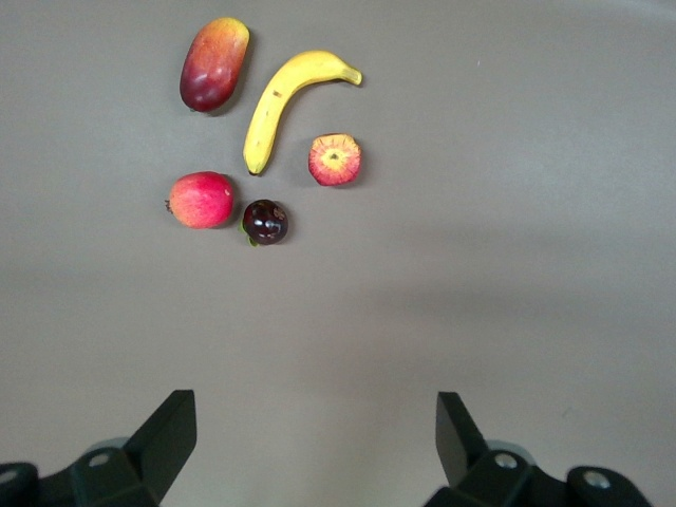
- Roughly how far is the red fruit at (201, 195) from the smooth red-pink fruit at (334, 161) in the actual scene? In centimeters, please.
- Around 16.9 cm, point to point.
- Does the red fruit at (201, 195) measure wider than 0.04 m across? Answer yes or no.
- yes
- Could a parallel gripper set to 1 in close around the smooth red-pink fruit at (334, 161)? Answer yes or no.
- no
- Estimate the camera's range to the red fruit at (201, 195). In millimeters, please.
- The red fruit at (201, 195) sits about 503 mm away.
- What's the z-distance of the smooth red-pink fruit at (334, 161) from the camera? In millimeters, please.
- 499 mm.
